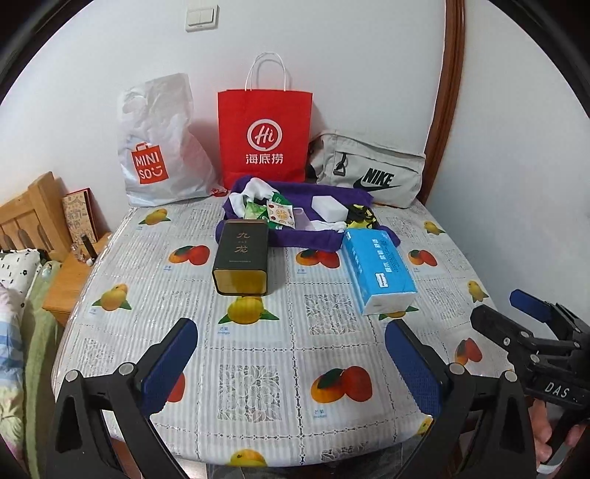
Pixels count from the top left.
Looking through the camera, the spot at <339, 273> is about 0.41 metres away.
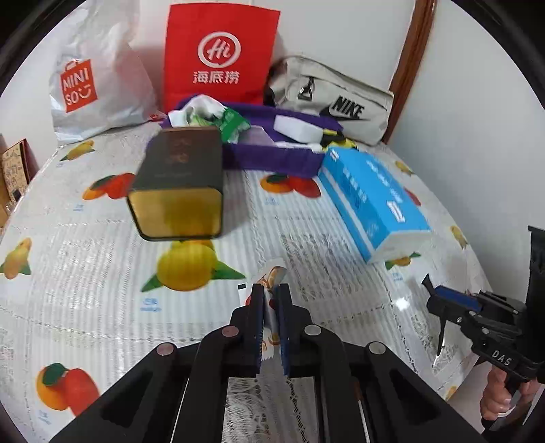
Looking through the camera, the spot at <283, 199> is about 0.25 metres away.
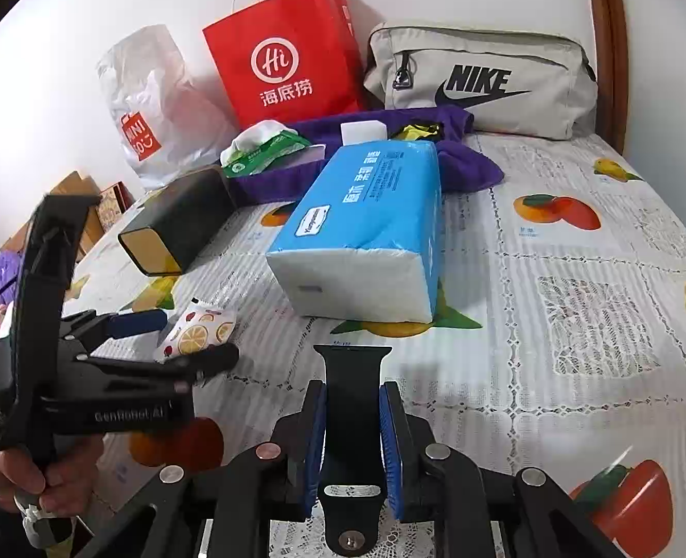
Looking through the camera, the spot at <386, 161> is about 0.22 metres away.
